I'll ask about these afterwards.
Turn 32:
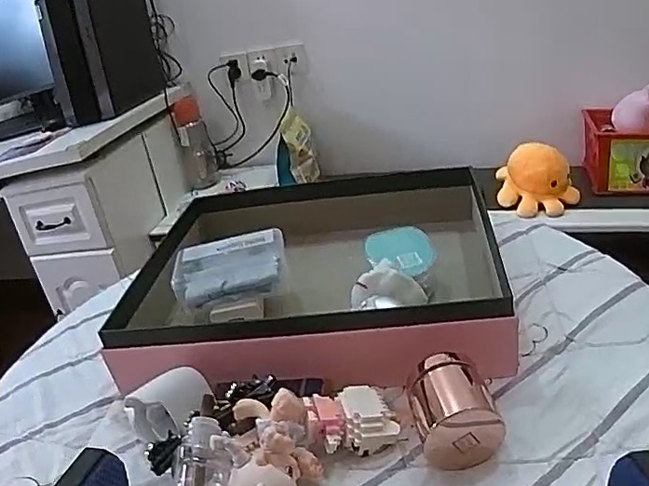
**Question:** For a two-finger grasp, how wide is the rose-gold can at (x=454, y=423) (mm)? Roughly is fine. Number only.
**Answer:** 41

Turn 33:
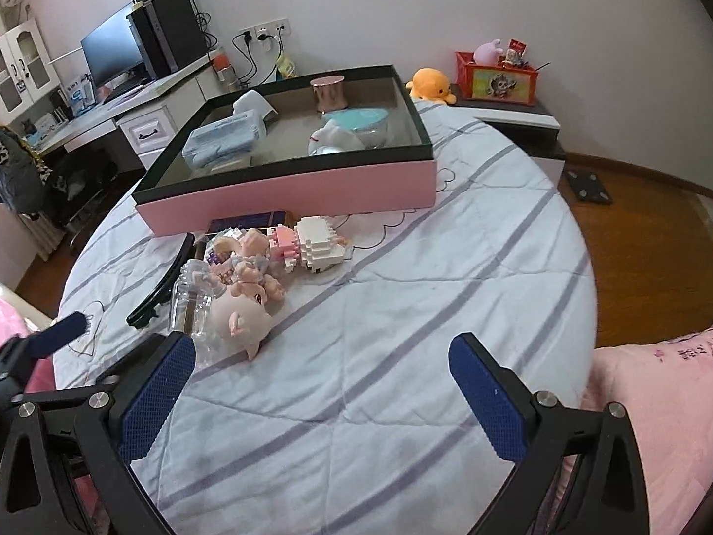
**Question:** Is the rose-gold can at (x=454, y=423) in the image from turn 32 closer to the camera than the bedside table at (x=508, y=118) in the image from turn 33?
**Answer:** Yes.

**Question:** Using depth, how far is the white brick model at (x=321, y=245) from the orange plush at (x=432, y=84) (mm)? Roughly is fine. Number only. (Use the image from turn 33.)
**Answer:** 1035

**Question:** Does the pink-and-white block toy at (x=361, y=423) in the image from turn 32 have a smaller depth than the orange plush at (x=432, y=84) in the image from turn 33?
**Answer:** Yes.

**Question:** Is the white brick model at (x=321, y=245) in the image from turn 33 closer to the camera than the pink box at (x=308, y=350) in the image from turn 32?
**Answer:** Yes.

